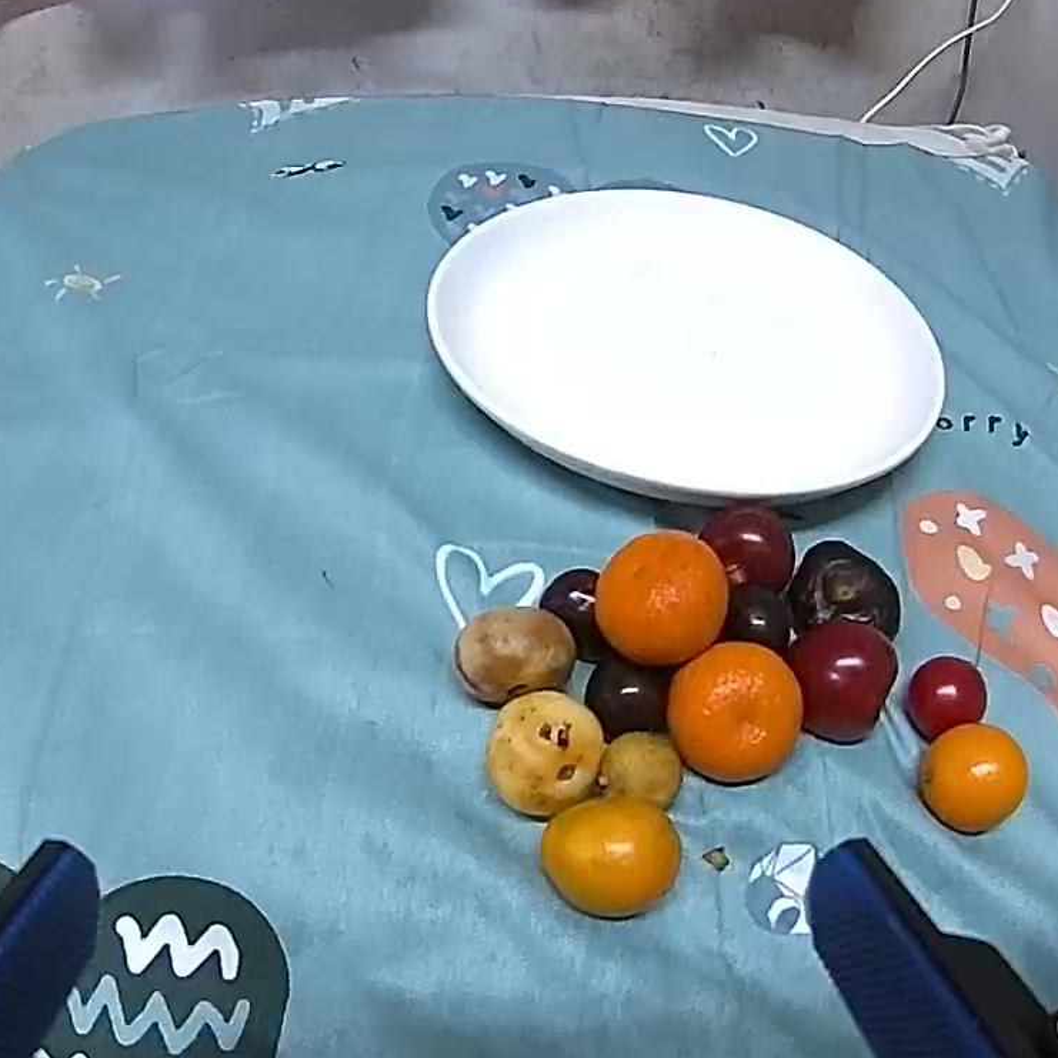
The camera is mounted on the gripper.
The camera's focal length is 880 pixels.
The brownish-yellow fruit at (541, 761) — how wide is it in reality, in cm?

3.5 cm

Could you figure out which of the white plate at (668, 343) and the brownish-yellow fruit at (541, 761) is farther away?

the white plate

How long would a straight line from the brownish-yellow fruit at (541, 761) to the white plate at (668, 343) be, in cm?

25.1 cm

